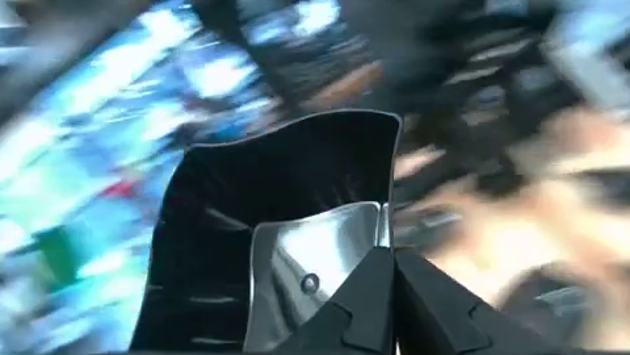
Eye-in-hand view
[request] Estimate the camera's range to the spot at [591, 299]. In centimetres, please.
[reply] Roughly 33.6 centimetres.
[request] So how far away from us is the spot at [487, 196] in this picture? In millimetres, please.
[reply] Roughly 549 millimetres.
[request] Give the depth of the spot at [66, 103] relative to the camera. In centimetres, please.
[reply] Roughly 279.7 centimetres.
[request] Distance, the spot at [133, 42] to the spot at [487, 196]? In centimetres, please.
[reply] Roughly 261.8 centimetres.
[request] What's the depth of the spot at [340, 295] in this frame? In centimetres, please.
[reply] Roughly 7.6 centimetres.
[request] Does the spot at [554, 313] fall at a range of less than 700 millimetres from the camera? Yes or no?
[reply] Yes.
